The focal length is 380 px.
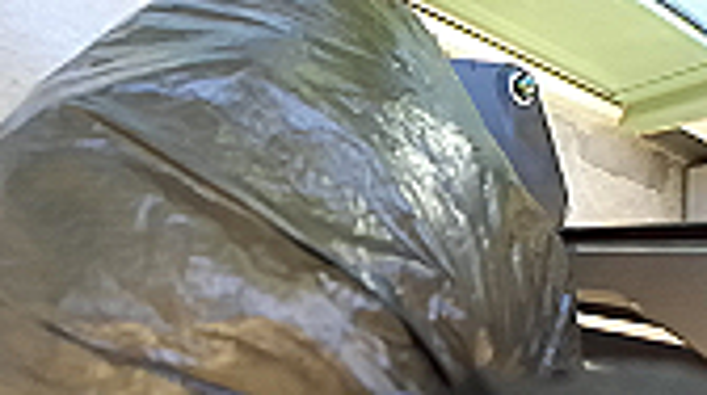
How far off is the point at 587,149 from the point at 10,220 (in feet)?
4.151

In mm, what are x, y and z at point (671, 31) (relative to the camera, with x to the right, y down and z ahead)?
(780, -409, 934)

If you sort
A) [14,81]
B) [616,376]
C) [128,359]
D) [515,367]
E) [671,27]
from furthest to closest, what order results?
[671,27] > [14,81] > [515,367] > [128,359] > [616,376]

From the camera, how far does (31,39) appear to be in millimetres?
616

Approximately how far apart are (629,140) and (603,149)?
13.5cm

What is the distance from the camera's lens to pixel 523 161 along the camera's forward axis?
612 millimetres

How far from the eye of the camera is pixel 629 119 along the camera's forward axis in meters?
1.139

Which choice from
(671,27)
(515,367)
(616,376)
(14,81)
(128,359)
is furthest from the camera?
(671,27)

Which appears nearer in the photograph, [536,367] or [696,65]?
[536,367]

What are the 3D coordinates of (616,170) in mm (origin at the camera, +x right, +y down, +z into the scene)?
(794, -84, 1150)

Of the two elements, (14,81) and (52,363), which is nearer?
(52,363)

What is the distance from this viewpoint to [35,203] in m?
0.107

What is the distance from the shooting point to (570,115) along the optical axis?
1.078 metres

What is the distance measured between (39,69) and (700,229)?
82.6 cm

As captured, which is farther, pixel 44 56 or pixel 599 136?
pixel 599 136

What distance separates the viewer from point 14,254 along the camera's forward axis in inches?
3.97

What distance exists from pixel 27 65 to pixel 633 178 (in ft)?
4.969

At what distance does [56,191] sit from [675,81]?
4.611ft

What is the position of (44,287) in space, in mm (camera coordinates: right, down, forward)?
(-79, 23, 97)

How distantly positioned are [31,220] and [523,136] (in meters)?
0.638

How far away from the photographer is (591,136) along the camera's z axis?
111.1cm

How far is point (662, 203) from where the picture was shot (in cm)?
124.7

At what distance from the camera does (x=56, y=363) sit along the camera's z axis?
92mm
